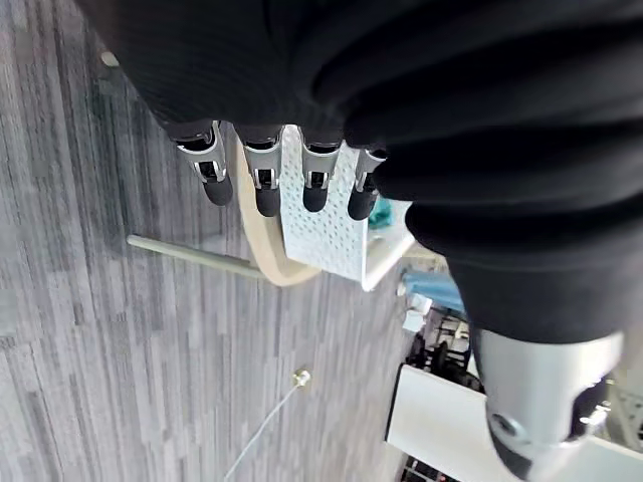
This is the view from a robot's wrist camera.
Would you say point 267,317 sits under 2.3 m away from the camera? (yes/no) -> Yes.
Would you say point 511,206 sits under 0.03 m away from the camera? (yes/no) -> No.
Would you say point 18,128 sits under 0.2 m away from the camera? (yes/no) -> No.
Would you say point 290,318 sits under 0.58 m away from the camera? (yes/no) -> No.
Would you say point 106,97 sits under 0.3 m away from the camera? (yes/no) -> No.
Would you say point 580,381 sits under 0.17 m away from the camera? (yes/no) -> Yes.
